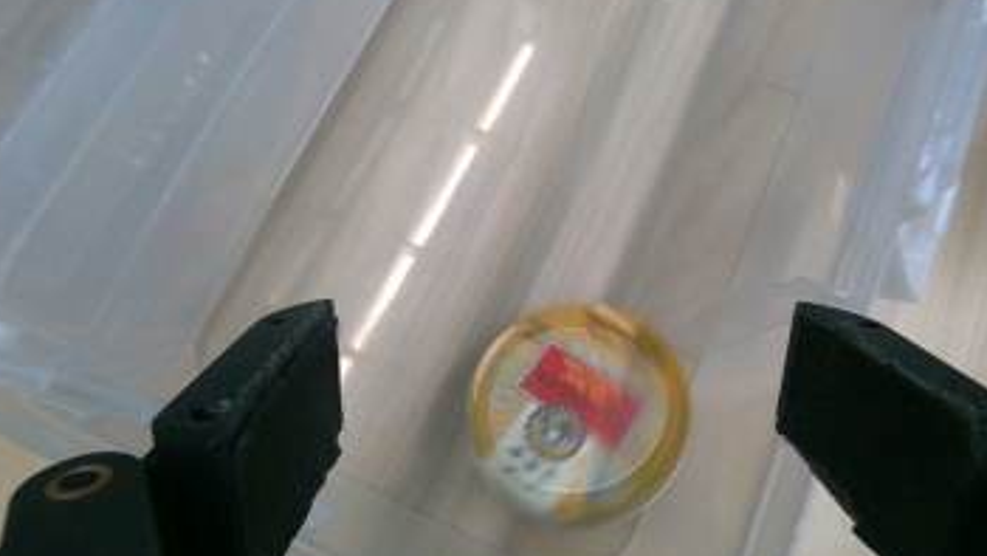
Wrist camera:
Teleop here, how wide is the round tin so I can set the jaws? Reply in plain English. Approximately 7.1 cm.
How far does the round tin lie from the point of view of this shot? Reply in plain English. 20.1 cm.
